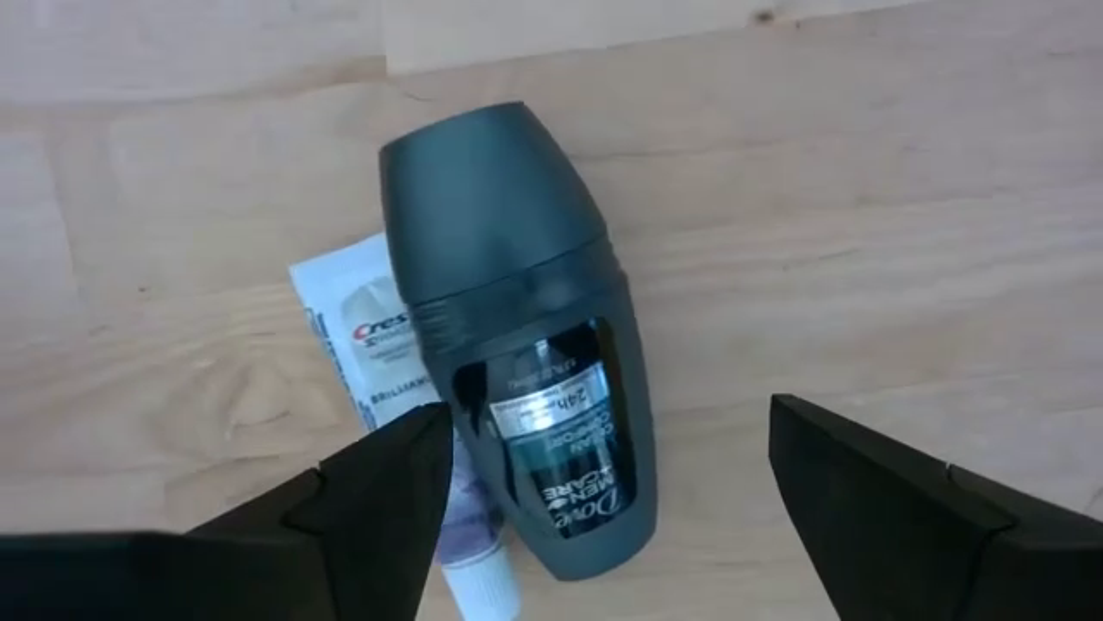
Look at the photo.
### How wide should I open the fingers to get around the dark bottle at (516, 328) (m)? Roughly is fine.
0.05

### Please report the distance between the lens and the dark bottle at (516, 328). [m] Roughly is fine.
0.11

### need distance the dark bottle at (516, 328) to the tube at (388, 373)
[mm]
46

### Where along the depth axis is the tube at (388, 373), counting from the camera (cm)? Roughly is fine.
14

